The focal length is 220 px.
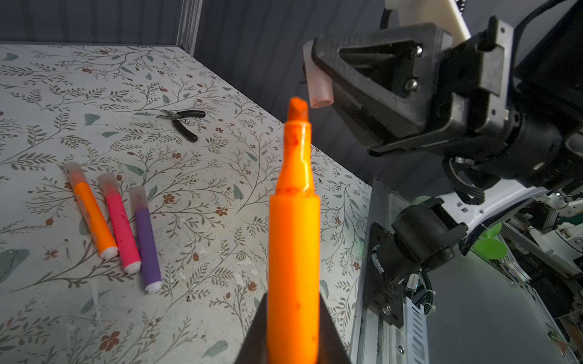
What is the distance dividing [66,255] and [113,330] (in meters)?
0.087

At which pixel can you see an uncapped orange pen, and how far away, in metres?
(293, 235), 0.057 metres

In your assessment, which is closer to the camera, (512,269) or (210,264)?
(210,264)

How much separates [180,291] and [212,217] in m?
0.104

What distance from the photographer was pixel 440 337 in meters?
0.383

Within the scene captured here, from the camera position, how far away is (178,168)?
362 mm

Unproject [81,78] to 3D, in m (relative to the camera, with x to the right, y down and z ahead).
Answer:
(-0.380, -0.175, 0.394)

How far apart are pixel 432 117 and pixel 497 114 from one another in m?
0.030

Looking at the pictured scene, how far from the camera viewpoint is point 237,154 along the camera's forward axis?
17.98 inches

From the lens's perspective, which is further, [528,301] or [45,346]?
[528,301]

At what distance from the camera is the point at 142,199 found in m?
0.284

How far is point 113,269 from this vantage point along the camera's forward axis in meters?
0.234

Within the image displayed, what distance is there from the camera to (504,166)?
17.7cm

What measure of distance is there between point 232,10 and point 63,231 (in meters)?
0.651

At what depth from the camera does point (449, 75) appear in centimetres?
13.5

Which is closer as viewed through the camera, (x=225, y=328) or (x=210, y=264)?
(x=225, y=328)

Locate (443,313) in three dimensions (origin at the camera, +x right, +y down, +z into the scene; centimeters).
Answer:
(28.6, 23.1, 42.4)

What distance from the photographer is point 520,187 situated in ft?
1.107

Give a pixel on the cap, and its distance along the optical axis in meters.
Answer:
(317, 89), 0.137 meters
